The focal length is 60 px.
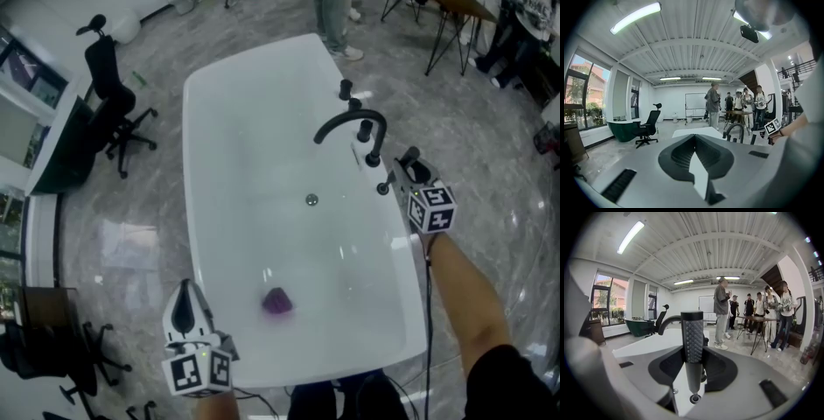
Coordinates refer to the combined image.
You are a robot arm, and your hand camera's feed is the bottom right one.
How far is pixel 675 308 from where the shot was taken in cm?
485.2

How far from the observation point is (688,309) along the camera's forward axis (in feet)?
14.792

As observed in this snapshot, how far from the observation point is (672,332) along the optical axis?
931 mm

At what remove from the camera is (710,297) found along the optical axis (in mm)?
3094

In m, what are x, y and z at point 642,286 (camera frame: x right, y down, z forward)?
(-2.730, -1.488, 2.489)

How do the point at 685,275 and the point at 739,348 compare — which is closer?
the point at 739,348

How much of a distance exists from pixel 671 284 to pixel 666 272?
1.335 meters

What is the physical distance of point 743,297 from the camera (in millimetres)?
3293

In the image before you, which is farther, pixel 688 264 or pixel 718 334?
pixel 688 264

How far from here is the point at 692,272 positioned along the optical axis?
8.884 feet

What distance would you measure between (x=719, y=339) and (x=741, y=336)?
1283 millimetres

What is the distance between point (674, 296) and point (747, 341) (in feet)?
17.285

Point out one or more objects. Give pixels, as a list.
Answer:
- table (755,319)

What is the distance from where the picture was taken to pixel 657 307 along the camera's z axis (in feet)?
11.990

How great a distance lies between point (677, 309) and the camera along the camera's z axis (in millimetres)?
4798

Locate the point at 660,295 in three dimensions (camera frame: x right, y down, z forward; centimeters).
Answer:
(-222.7, -135.2, 373.6)

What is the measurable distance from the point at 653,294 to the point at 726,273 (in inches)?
177.58

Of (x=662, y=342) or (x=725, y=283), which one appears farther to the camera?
(x=725, y=283)
